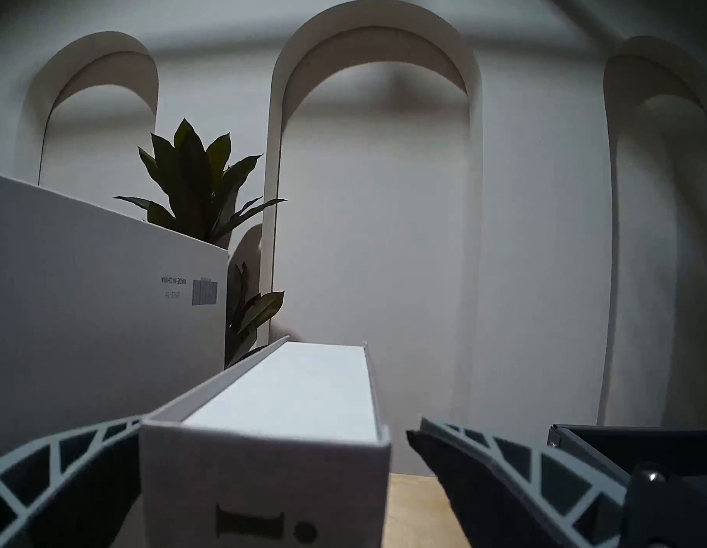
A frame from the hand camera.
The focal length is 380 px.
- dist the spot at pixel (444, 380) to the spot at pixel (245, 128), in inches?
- 50.3in
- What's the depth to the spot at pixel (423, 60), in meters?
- 1.650m
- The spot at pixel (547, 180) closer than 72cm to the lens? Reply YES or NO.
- NO
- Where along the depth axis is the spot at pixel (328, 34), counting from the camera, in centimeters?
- 162.3cm
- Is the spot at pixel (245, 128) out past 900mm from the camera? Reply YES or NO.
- YES
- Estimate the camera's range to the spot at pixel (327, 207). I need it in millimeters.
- 1617mm
